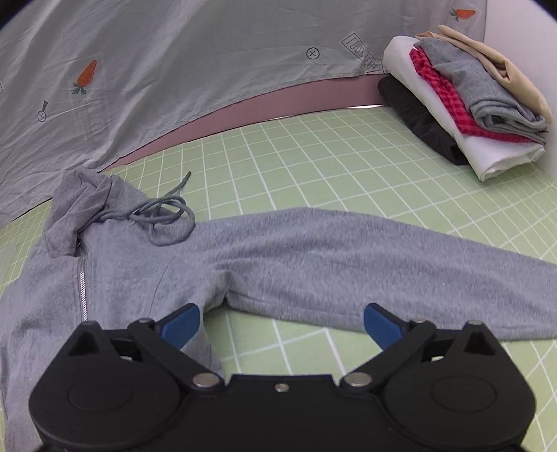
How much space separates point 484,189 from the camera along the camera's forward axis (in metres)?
0.300

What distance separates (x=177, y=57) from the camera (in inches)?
13.28

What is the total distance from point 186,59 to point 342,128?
310mm

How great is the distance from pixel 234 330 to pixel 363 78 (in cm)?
54.6

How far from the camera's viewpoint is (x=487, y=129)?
0.869 feet

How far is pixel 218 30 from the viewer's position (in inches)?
12.93

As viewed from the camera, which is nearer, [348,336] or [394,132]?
[348,336]

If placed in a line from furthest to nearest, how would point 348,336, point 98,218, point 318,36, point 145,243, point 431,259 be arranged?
1. point 318,36
2. point 98,218
3. point 145,243
4. point 431,259
5. point 348,336

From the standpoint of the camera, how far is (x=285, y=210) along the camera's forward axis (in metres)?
0.259

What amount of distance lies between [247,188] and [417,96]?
34.9cm

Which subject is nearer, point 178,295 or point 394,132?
point 178,295

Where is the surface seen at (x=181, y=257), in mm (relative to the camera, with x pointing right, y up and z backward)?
(-101, -16, -242)

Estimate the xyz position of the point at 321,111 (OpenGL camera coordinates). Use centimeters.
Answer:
(7.6, 27.0, -49.0)

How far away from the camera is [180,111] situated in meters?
0.417

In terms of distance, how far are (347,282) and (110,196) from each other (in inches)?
13.83

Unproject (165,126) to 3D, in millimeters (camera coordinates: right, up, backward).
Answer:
(-227, 217, -420)

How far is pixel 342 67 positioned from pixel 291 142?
23.5 centimetres

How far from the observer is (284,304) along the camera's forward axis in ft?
0.683

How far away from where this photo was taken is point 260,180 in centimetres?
33.7

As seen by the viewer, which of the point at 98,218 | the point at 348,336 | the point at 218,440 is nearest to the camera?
the point at 218,440

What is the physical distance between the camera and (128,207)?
30.5cm

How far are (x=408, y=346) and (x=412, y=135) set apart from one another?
1.481 feet

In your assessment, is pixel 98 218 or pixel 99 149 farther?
pixel 99 149
